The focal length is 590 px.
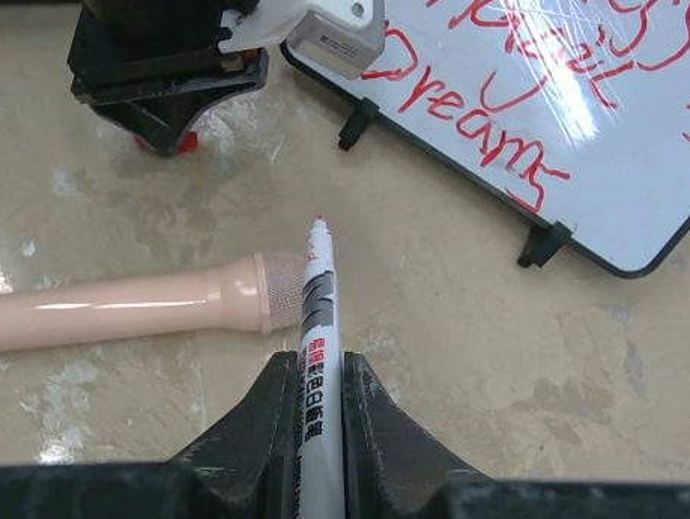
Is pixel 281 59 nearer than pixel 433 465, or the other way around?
pixel 433 465

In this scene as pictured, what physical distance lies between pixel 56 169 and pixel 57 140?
2.0cm

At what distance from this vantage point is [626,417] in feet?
1.301

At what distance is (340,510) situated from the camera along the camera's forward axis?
0.328 ft

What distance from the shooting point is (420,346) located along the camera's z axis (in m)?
0.384

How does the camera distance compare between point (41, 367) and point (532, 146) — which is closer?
point (41, 367)

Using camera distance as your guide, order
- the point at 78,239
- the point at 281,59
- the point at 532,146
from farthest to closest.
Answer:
the point at 281,59 → the point at 532,146 → the point at 78,239

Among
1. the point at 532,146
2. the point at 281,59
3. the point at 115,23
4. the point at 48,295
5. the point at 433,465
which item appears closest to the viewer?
the point at 433,465

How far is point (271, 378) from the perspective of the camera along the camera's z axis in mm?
120

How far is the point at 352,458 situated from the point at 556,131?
34.3 cm

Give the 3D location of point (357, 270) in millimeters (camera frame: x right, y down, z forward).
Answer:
(8, 7, 393)

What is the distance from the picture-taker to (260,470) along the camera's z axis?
7.5cm

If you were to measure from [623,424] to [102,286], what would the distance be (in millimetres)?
344

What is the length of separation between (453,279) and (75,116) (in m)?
0.273

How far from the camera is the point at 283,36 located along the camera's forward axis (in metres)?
0.272

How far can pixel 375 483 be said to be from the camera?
0.072 meters

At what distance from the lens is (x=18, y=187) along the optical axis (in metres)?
0.365

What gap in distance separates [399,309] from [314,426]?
28.0 cm

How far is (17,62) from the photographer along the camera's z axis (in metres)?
0.391

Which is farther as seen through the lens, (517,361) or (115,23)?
(517,361)

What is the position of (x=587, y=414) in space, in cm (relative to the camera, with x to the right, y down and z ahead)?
(16.1, 10.3, 39.2)

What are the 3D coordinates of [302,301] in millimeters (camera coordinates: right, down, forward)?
(-11, 11, 158)

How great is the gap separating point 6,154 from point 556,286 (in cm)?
37.6
